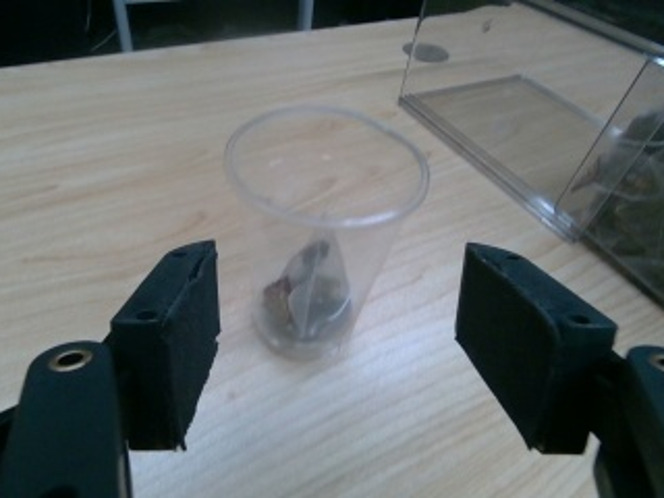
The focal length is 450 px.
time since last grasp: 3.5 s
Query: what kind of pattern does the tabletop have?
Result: it has a light wood grain pattern with streaks running across it.
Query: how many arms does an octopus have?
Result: an octopus has eight arms.
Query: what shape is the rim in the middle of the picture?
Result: round, like a circle
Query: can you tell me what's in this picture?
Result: a clear plastic cup with some small dark and brownish stuff inside sits on a light wooden table between two black gripper fingers, with a clear box at the upper right.
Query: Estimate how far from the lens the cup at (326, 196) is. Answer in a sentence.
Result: The distance between the camera and the cup at (326, 196) comes out to 7.9 in.
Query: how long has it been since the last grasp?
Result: it's been 3.5 seconds since the last grasp.
